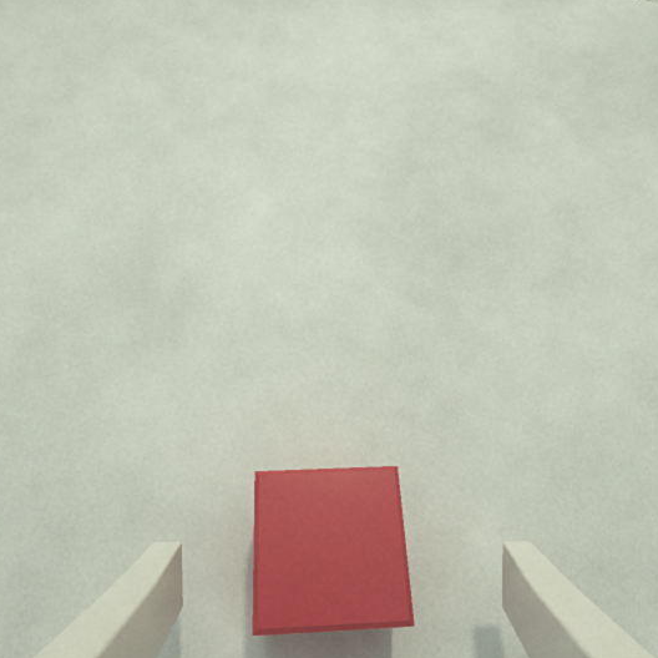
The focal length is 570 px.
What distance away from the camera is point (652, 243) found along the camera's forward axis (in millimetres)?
200

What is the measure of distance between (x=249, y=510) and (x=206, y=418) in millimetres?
29

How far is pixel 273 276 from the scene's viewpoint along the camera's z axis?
18.6 cm

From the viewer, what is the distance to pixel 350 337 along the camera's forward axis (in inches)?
6.97

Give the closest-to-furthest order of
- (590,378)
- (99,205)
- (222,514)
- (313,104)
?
(222,514) < (590,378) < (99,205) < (313,104)

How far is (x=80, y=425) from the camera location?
0.16 m

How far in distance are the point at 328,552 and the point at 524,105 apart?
0.639ft

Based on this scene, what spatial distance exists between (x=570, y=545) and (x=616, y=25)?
234 mm

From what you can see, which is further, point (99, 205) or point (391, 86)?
point (391, 86)

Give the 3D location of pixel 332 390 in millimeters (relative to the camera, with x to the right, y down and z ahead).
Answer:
(1, 18, 168)

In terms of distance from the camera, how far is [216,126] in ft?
0.71

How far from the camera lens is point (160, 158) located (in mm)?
208

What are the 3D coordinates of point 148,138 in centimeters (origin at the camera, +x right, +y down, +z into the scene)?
(-6.7, -7.1, 21.3)

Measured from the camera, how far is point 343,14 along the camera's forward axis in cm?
25.4

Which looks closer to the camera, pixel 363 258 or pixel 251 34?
pixel 363 258

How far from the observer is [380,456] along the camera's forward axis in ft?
0.52

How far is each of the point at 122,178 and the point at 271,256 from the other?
6.3 centimetres
